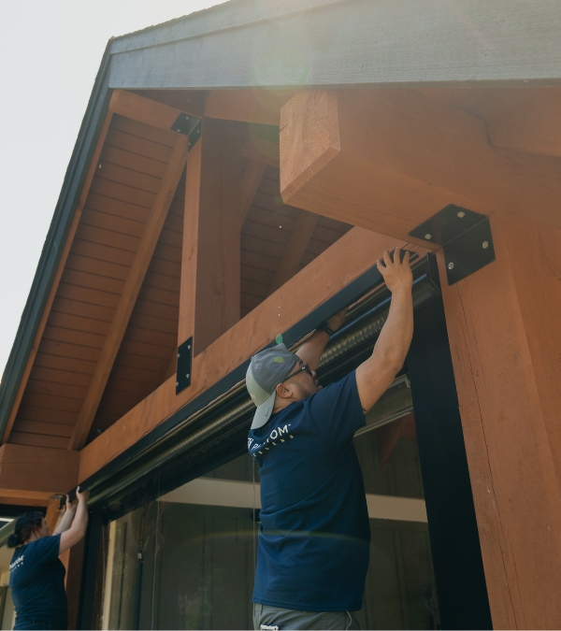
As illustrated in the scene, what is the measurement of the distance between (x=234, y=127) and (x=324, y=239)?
64.4 inches

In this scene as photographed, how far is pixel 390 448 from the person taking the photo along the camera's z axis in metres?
2.48

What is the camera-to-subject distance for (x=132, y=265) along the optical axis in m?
4.26

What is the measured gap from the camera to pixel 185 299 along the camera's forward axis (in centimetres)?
318

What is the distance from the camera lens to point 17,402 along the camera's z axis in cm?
421

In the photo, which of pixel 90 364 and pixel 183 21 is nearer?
pixel 183 21

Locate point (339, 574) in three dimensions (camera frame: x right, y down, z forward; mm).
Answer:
(132, 576, 1347)

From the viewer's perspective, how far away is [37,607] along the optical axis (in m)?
3.26

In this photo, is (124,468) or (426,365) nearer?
(426,365)

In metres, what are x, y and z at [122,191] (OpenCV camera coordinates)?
(-1.06, -0.83, 4.04)

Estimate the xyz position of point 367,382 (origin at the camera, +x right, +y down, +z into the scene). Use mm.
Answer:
(199, 154, 1380)

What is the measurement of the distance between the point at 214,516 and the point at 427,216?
222 cm

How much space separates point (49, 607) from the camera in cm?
327

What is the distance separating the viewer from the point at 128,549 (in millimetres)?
3602

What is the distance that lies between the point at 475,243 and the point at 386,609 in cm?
197

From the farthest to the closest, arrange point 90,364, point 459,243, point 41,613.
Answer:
point 90,364 → point 41,613 → point 459,243

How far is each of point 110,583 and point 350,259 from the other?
279cm

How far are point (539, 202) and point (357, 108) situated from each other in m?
0.55

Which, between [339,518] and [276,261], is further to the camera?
[276,261]

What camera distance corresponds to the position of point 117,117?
379cm

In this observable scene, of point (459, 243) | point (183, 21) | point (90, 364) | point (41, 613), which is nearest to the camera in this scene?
point (459, 243)

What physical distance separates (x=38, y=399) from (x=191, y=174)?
206 cm

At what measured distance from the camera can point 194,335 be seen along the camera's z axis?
3.01 meters
